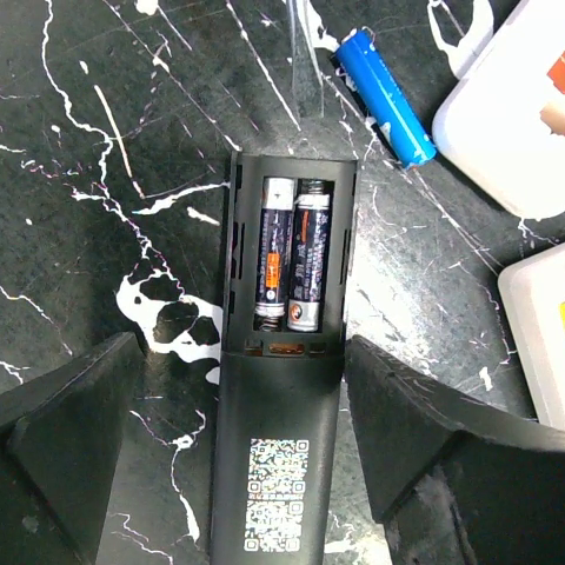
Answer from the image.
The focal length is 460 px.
Q1. Which is it in the photo: is the loose blue battery to the left or to the right of the black remote control?
A1. Right.

Q2. is the black remote control down or up from the loose blue battery in the photo? one word answer
A2. Down.

